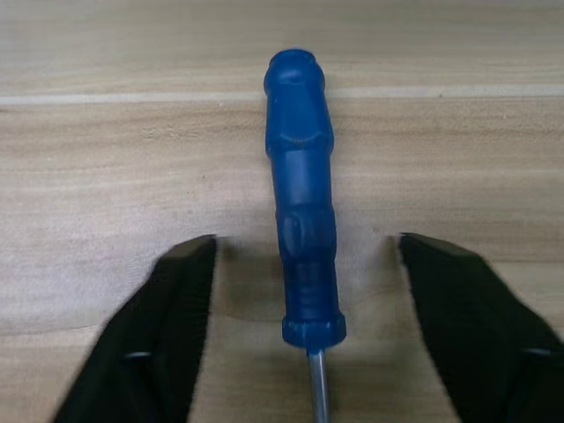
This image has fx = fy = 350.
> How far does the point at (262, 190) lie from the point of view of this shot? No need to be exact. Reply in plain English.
The point at (262, 190) lies at roughly 0.12 m from the camera.
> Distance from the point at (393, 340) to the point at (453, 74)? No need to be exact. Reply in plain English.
Measured point to point, the point at (453, 74) and the point at (393, 340) are 0.09 m apart.
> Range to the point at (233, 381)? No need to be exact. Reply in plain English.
Along the camera's viewing axis, the point at (233, 381) is 0.11 m out.
